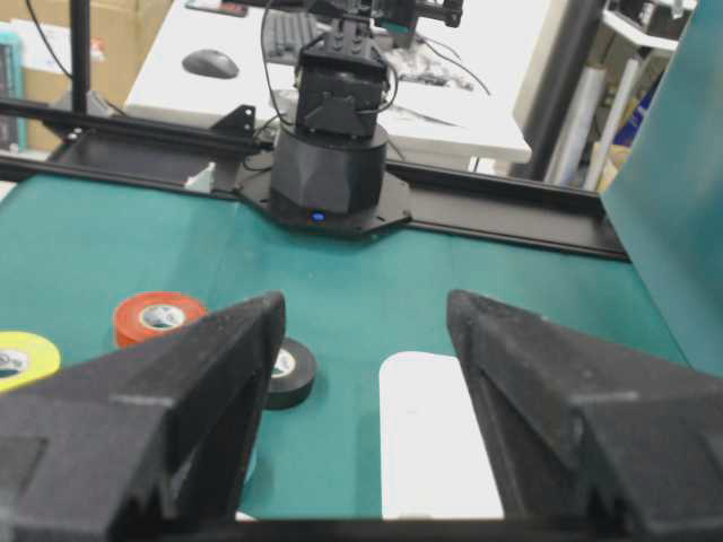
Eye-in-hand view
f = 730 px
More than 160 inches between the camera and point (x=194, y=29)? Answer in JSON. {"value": false}
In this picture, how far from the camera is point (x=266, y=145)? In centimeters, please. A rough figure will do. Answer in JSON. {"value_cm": 109}
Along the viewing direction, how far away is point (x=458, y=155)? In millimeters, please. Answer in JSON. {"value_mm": 1605}
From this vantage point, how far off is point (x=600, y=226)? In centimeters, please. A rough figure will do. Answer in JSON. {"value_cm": 107}
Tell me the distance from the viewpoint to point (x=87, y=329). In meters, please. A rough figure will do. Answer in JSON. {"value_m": 0.66}
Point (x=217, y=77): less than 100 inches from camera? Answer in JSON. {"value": true}
